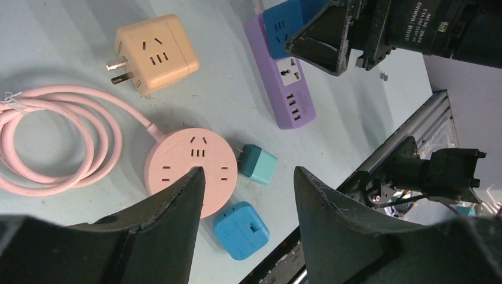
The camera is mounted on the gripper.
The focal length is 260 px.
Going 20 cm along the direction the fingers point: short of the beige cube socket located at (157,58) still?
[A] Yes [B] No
B
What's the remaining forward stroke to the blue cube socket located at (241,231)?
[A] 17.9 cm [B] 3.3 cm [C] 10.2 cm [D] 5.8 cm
B
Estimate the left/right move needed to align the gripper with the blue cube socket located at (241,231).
left 1.2 cm
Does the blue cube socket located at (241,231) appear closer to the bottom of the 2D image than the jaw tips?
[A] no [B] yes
B
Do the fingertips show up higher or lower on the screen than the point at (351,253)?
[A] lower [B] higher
B
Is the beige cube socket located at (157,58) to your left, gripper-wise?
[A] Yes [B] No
A
